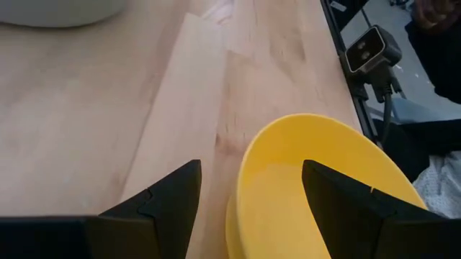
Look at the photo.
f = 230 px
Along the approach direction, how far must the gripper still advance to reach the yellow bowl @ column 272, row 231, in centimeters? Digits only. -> 2.0
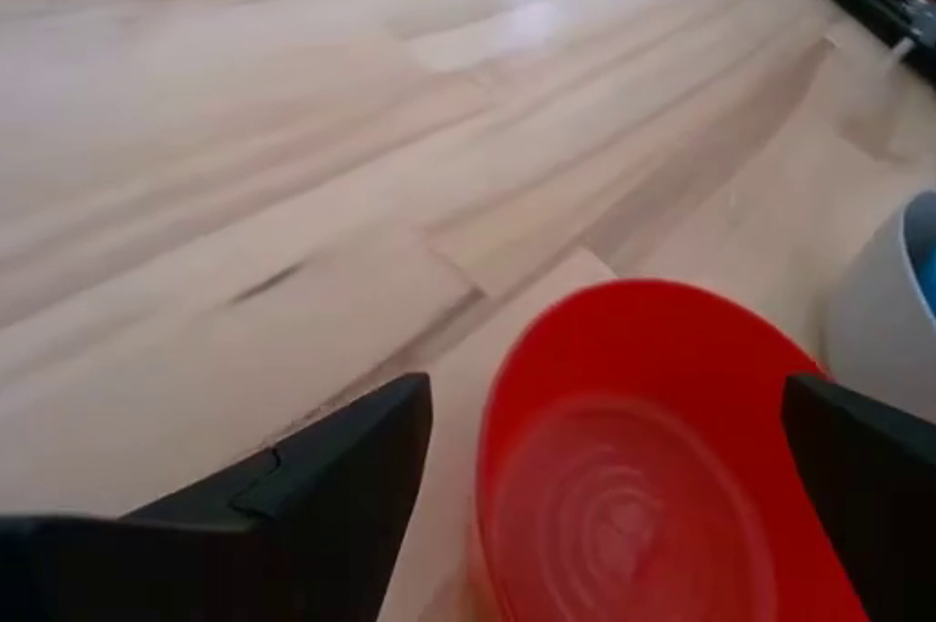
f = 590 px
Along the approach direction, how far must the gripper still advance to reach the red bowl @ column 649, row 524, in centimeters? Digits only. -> 4.4
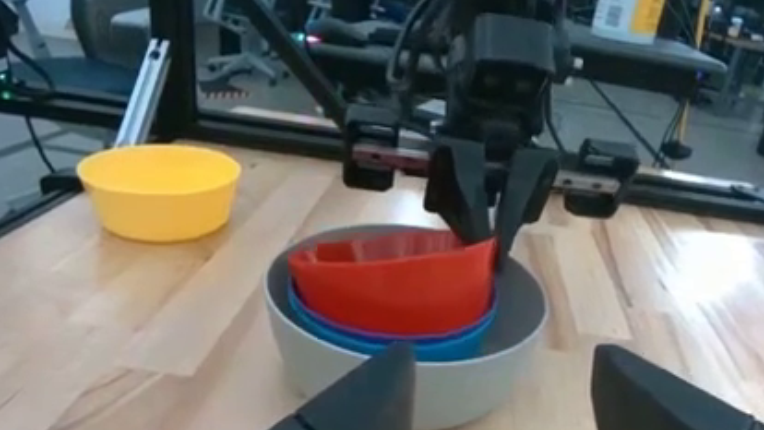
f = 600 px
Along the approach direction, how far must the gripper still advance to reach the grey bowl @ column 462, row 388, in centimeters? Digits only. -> 15.1
